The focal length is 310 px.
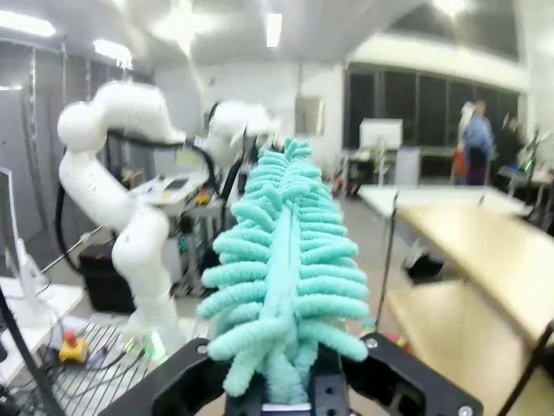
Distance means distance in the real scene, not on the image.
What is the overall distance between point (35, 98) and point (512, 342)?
4117mm

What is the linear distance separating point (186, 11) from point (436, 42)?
508.1 cm

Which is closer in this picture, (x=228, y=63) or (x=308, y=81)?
(x=228, y=63)

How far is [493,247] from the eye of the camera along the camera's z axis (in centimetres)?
34.7

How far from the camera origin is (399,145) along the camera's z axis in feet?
17.325

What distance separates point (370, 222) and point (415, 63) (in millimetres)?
3932

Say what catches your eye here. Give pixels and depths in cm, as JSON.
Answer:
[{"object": "duster", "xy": [281, 269], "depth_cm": 10.2}, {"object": "shelf", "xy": [485, 261], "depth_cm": 31.3}]

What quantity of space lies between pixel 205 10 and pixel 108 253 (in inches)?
117.79

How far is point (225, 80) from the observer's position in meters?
5.474

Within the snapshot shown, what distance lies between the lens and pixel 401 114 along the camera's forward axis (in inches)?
246.23

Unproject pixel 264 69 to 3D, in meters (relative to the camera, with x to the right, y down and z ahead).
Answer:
(-0.255, -2.844, 5.579)

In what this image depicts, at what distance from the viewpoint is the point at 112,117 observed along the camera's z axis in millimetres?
655

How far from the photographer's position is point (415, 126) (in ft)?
20.778

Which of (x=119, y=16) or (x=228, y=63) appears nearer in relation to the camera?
(x=119, y=16)

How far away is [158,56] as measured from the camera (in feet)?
14.005

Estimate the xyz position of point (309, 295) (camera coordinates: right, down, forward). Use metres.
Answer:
(0.010, 0.024, 0.093)

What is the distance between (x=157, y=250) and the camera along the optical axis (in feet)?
2.438

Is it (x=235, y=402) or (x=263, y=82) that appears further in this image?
(x=263, y=82)
